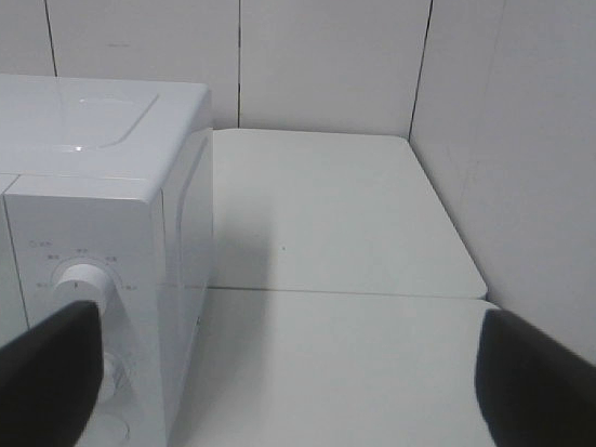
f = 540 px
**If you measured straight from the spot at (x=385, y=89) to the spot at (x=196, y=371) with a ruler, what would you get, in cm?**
66.2 cm

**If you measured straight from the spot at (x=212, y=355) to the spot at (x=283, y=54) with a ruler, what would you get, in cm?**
59.8 cm

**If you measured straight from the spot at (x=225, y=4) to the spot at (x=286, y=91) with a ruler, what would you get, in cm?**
18.5 cm

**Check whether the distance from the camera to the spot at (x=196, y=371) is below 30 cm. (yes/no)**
no

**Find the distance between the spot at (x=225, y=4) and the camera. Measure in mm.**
912 mm

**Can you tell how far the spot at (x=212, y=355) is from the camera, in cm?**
56.8 cm

